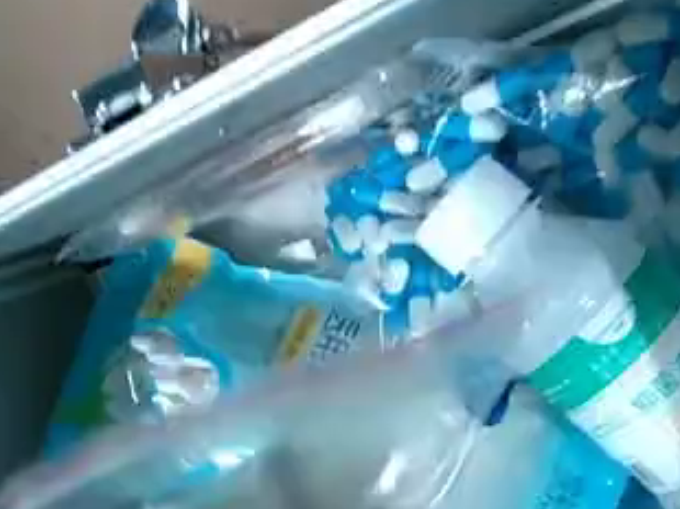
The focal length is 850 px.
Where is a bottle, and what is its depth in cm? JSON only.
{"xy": [626, 349], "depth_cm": 19.5}
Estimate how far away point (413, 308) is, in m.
0.232
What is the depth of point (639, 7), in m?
0.203
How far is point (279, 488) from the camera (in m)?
0.198
